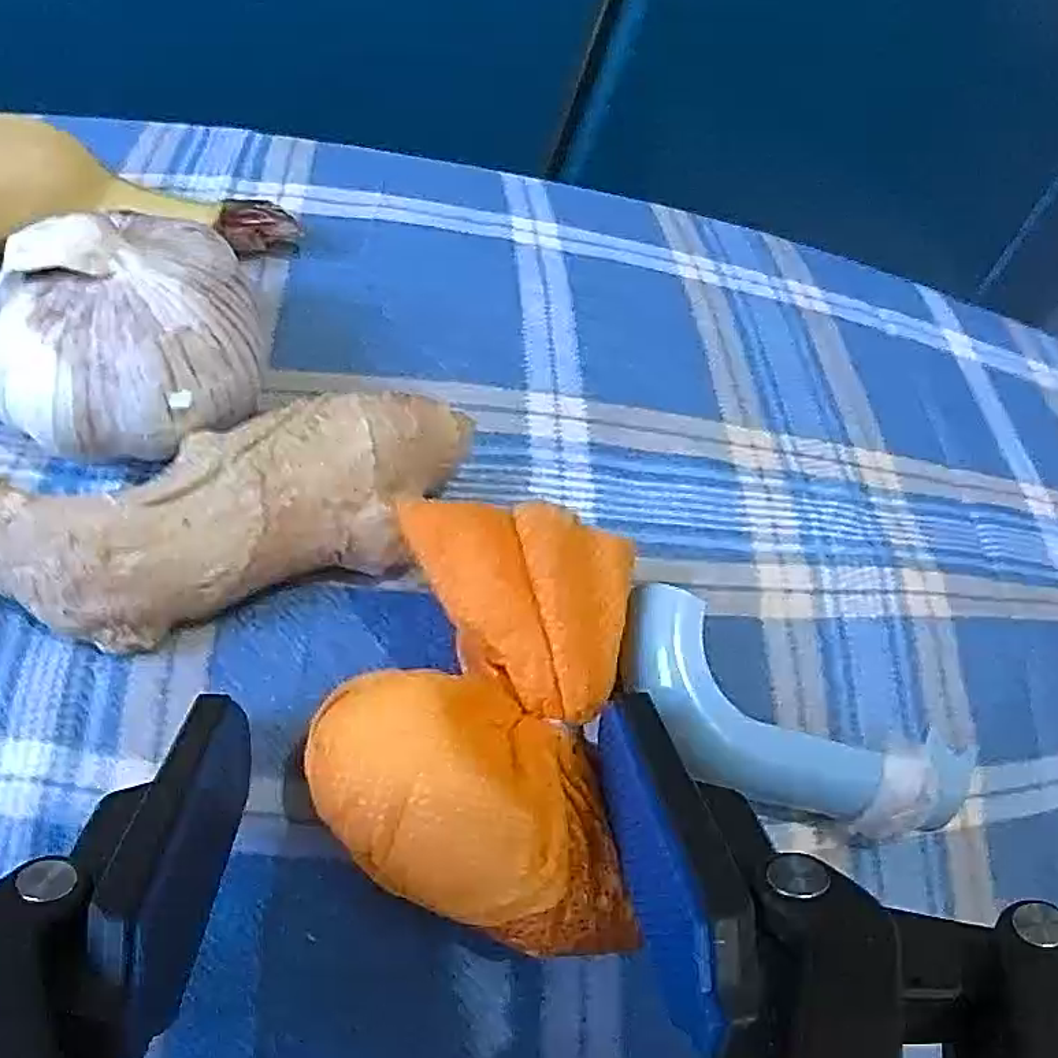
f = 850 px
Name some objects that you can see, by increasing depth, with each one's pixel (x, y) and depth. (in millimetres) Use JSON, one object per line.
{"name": "orange cloth pouch", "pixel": [472, 797], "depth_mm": 100}
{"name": "light blue plastic pipe", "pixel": [898, 786], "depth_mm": 123}

